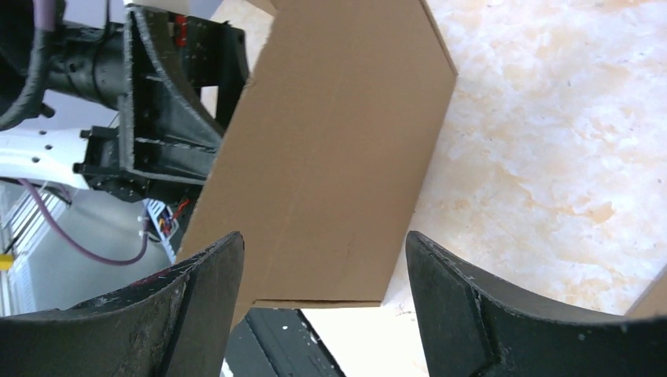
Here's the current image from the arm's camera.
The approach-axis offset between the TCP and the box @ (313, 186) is 6.3 cm.
